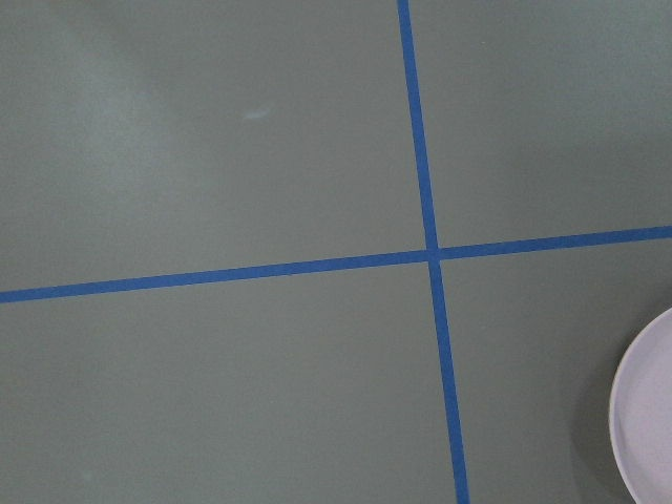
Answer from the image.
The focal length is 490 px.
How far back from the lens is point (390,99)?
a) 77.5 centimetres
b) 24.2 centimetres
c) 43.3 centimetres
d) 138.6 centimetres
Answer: c
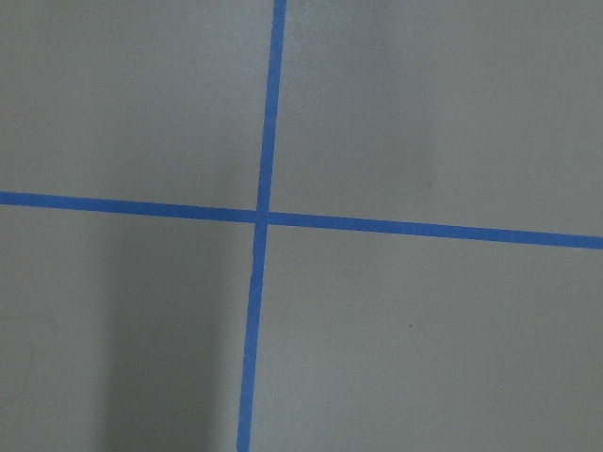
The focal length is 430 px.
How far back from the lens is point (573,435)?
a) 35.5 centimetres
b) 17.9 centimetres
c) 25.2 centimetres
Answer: a
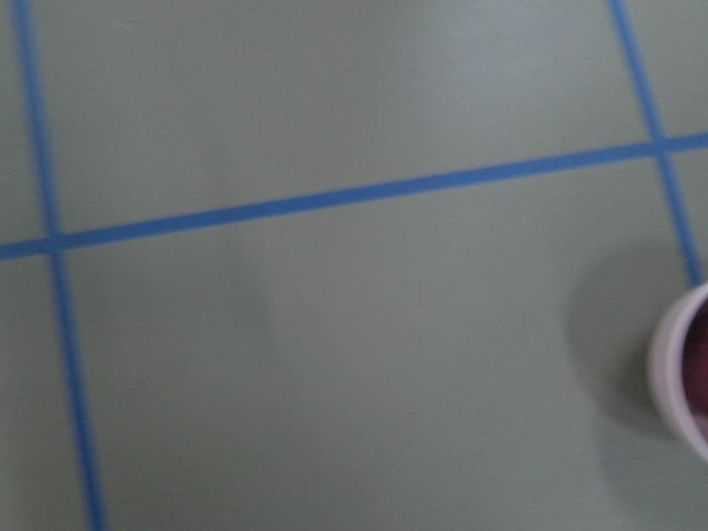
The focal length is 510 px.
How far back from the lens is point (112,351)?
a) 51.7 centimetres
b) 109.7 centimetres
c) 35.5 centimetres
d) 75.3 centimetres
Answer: c
